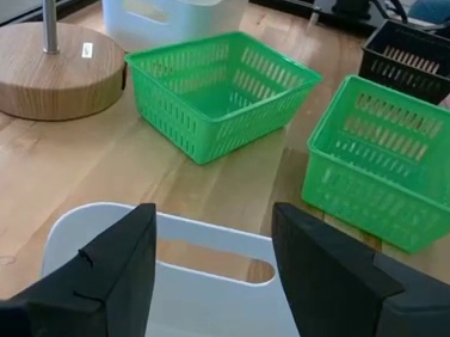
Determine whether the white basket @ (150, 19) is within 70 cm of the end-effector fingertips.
Yes
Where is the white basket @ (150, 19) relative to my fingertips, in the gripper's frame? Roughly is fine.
Left by 5 cm, up by 5 cm, forward by 34 cm
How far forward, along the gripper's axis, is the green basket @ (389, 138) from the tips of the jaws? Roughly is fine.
Approximately 26 cm
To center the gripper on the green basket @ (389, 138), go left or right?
Right
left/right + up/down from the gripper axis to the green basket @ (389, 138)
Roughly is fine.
Right by 19 cm, down by 6 cm
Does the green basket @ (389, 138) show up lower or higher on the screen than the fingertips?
Higher
